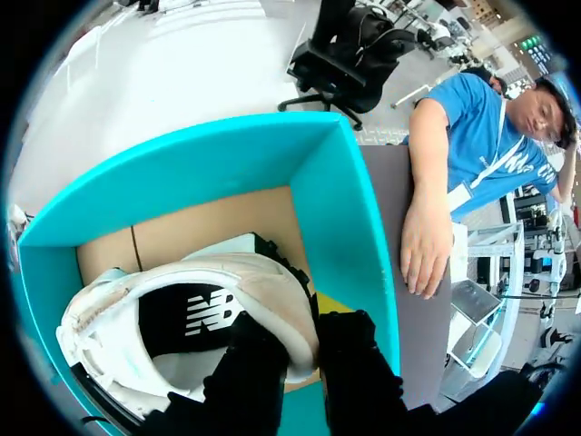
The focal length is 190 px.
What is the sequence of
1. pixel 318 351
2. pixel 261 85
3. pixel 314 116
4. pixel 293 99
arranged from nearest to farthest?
pixel 318 351
pixel 314 116
pixel 261 85
pixel 293 99

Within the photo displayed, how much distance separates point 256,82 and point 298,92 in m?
0.589

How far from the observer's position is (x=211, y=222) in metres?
0.199

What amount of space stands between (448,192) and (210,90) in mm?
924

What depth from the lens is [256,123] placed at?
8.8 cm

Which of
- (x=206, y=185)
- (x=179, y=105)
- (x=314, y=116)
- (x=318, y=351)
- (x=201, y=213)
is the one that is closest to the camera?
(x=318, y=351)

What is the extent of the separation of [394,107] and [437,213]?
1.736 m

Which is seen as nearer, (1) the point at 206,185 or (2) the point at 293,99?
(1) the point at 206,185

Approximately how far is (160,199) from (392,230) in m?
0.309

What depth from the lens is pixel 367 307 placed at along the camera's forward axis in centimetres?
12.5

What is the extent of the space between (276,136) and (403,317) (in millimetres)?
335

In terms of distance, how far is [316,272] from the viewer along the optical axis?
0.212 meters

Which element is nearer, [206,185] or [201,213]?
[206,185]

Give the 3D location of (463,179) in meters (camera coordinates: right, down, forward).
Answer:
(0.513, -0.141, 0.444)

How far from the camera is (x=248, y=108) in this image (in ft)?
2.456

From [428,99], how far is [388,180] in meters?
0.281

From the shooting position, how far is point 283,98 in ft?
3.381

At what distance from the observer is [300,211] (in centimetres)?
21.4

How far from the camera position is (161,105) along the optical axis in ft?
1.502

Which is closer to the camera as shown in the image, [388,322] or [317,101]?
[388,322]

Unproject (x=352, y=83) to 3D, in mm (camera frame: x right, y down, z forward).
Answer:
(201, -578, 616)

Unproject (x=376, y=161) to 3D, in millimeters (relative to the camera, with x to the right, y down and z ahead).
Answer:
(118, -101, 286)

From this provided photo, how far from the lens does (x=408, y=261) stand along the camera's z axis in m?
0.261
